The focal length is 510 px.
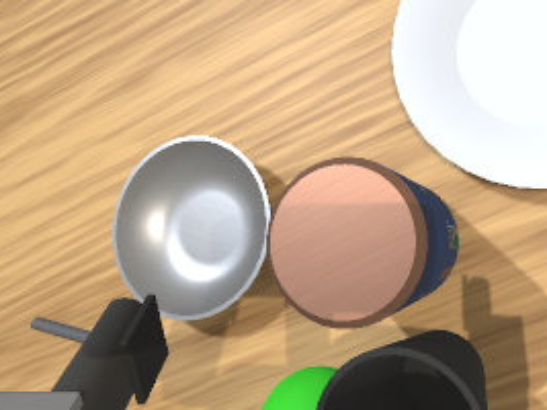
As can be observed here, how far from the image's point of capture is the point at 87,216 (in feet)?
1.423

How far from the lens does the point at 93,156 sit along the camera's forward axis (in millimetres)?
436

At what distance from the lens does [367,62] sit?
0.334 metres

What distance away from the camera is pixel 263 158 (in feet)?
1.202

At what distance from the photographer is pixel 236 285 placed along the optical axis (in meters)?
0.350

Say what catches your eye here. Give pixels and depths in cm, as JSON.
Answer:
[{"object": "can", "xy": [357, 242], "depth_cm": 21.6}, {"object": "pen", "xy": [60, 329], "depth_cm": 42.4}, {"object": "bowl", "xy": [191, 226], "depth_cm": 38.4}]

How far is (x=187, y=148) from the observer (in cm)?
36.8
